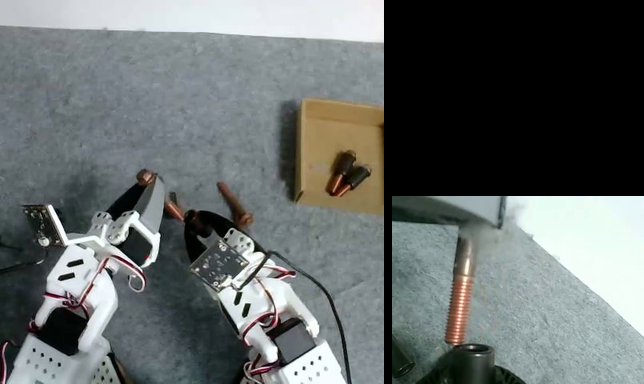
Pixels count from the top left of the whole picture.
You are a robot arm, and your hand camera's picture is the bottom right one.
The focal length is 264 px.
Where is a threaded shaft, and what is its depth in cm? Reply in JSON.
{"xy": [460, 305], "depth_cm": 11.7}
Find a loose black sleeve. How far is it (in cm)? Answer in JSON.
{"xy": [393, 353], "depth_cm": 20.1}
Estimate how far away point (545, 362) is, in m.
0.287
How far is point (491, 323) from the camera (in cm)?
28.6
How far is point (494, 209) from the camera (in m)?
0.099
